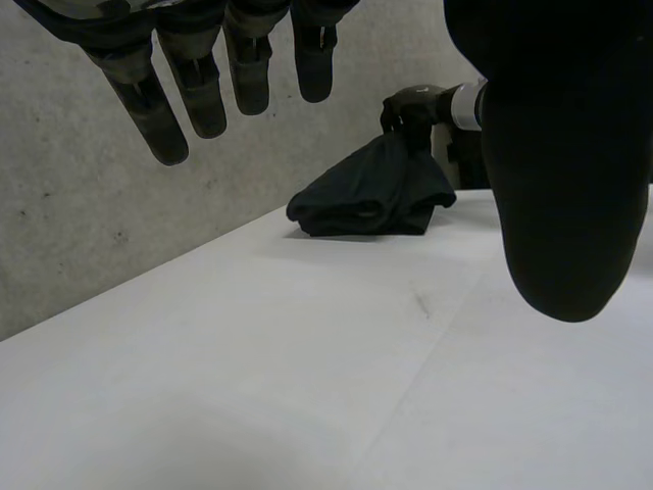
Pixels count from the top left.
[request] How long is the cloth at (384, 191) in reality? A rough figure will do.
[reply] 21cm.
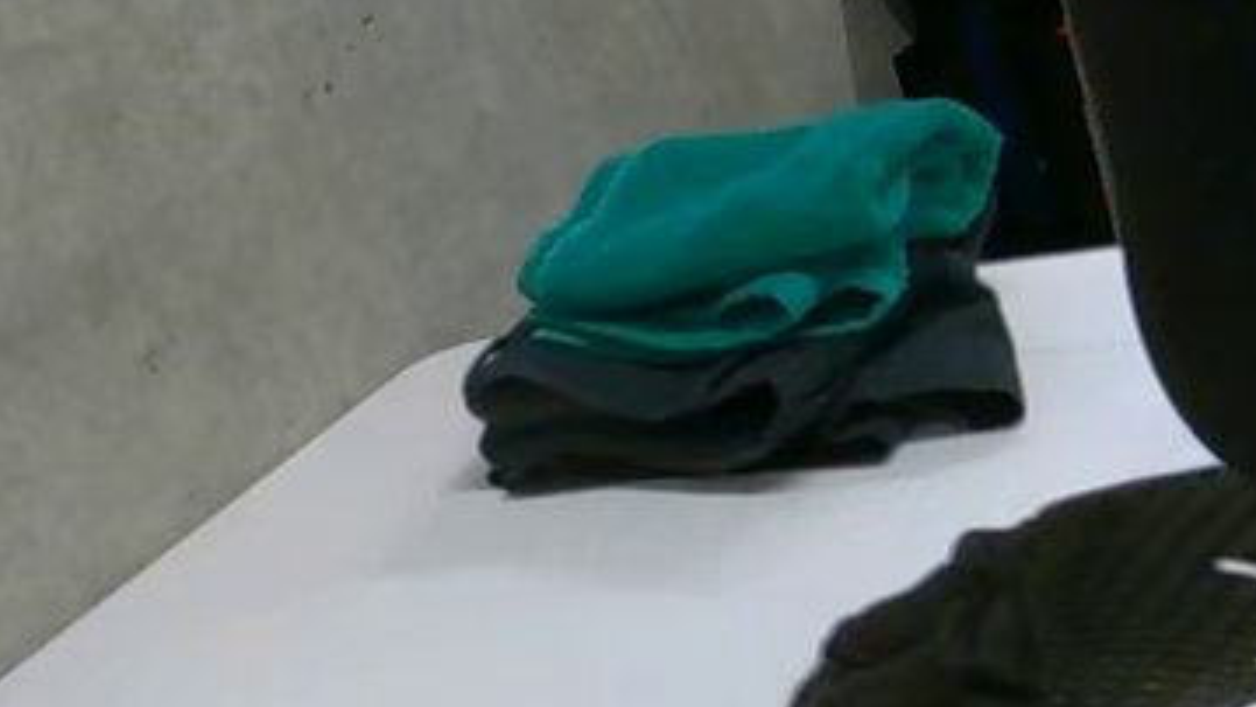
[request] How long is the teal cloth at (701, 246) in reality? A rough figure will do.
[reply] 23cm.
